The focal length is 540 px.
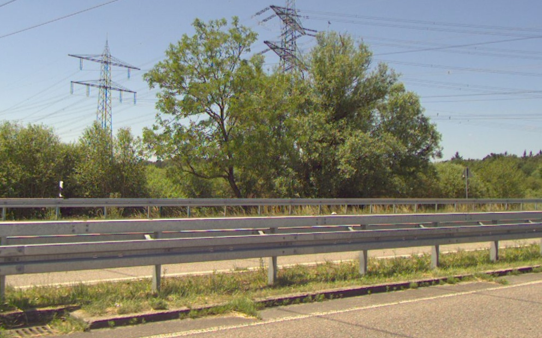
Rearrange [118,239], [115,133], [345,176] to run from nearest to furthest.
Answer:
[118,239] → [115,133] → [345,176]

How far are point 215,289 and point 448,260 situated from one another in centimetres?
514

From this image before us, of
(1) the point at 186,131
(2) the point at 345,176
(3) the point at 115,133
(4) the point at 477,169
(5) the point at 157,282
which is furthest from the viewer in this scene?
(4) the point at 477,169

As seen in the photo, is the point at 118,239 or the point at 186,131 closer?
the point at 118,239

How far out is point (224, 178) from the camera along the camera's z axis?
39.9m

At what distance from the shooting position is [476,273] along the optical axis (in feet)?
31.6

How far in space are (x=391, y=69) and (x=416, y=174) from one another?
26.5 ft

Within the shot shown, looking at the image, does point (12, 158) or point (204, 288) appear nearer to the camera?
point (204, 288)

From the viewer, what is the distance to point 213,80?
31.1 m

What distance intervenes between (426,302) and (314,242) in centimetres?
179

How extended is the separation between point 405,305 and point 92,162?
23734 millimetres

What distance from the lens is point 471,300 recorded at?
749 cm

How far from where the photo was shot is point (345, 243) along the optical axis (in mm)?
8826

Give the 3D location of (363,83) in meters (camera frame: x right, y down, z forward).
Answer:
(6.51, -5.98, 40.95)

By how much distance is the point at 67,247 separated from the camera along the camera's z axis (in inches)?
228

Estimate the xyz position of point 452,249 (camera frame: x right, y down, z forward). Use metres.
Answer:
(3.79, 1.66, 12.28)

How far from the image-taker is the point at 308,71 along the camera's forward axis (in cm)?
4207

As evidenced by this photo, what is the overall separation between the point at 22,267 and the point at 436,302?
5085mm

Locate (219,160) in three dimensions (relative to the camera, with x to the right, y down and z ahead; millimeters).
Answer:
(-3300, -552, 34077)

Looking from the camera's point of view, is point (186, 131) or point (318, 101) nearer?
point (186, 131)

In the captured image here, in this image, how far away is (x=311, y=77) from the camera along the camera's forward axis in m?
42.4

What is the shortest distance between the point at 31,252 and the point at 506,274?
7.90 m

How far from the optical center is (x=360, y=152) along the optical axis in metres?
37.7
